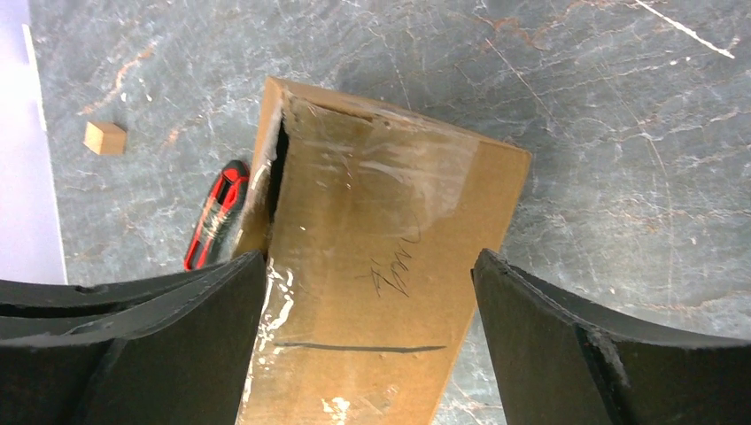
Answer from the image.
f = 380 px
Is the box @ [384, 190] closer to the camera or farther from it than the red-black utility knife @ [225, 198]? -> closer
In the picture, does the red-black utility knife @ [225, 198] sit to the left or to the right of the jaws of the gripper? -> left
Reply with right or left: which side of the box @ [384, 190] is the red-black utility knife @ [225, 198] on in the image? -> left
